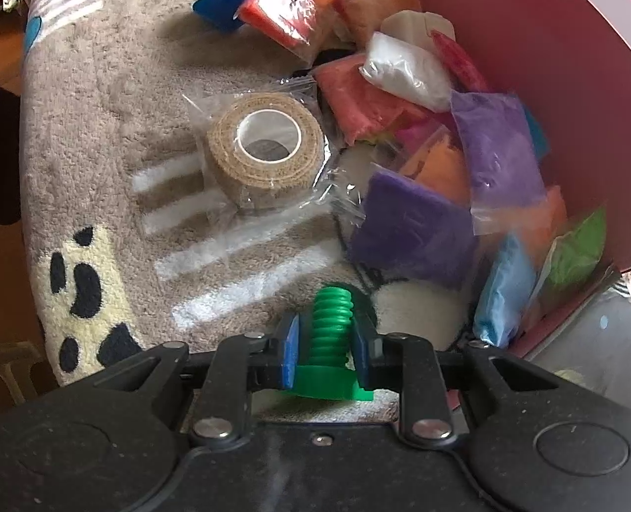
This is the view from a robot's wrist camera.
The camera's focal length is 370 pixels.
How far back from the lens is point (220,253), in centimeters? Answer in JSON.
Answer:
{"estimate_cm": 17}
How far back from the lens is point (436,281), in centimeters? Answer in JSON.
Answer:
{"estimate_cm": 17}
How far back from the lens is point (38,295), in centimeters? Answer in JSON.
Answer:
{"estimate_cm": 16}
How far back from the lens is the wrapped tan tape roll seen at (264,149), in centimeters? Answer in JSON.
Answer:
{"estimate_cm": 16}
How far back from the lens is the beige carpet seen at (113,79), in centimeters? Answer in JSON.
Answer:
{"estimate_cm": 18}
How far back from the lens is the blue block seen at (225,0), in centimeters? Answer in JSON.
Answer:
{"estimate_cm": 18}
